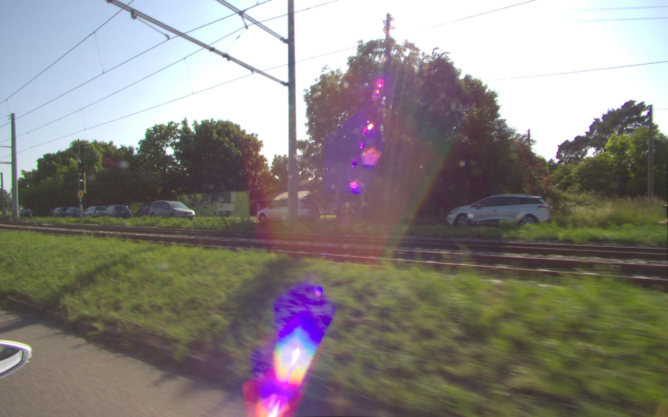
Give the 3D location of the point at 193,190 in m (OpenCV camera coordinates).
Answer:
(-21.36, -3.60, 51.78)

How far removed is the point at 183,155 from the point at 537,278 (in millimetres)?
56138

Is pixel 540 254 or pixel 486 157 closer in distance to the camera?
pixel 540 254

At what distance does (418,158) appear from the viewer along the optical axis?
19484 mm

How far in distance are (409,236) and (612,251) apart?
520cm

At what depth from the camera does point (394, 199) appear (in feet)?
65.5

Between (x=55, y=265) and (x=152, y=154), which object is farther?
(x=152, y=154)

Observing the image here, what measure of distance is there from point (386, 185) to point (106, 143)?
212 ft

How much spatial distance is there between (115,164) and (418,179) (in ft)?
161

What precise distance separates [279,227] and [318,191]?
612 inches

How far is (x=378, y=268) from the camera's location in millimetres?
4820

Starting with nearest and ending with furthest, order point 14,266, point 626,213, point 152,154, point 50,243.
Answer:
point 14,266 < point 50,243 < point 626,213 < point 152,154

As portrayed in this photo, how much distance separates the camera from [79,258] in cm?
667

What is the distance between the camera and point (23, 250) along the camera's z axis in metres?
7.94

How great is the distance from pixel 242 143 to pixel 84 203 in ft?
77.3

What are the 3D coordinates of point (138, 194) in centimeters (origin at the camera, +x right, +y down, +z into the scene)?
(-2858, -283, 4980)

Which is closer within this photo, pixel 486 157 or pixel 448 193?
pixel 486 157

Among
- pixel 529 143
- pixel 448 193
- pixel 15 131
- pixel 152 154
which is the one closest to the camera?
pixel 448 193

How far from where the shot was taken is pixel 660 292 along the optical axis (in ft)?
13.3

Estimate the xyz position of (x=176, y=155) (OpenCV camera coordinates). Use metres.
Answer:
(-25.44, -9.26, 54.87)

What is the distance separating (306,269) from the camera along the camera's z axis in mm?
4706

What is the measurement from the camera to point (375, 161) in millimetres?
20632

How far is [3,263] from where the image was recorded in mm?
7356
